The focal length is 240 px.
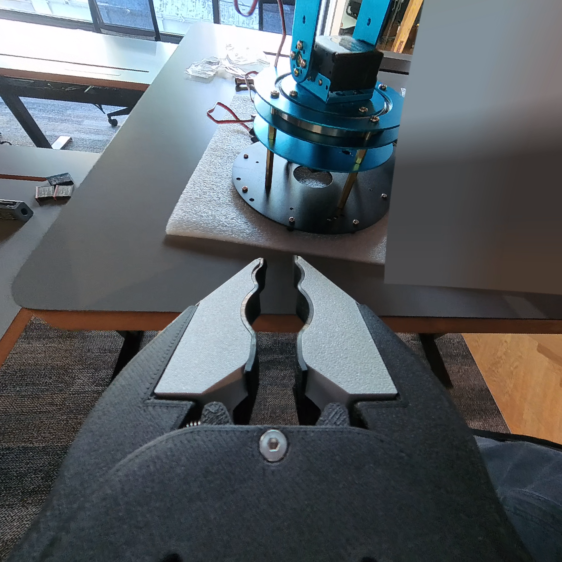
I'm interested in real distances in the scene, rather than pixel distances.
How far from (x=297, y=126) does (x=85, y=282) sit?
0.583 ft

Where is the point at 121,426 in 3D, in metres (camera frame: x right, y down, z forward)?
(-0.039, 0.035, 0.057)

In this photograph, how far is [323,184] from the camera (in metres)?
0.240

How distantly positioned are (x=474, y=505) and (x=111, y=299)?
18.6 cm

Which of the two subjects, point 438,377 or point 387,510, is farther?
point 438,377

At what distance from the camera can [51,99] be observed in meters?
1.266

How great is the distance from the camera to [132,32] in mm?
1806

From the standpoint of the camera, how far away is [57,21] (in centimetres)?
250.4

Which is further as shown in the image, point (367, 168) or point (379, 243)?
point (379, 243)

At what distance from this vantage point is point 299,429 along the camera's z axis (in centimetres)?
5.2

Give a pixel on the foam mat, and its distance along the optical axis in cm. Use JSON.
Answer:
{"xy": [212, 210], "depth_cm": 20.2}

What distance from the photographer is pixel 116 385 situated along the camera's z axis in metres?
0.066

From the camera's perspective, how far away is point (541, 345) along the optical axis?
54.02 inches

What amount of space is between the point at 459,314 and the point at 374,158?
0.446ft

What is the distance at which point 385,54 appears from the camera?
0.595m

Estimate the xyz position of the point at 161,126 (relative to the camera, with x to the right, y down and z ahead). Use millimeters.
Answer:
(-141, -181, 277)

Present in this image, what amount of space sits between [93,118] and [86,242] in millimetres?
2902

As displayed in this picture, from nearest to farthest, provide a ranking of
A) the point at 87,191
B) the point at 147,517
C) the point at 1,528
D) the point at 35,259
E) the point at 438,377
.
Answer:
1. the point at 147,517
2. the point at 35,259
3. the point at 87,191
4. the point at 1,528
5. the point at 438,377
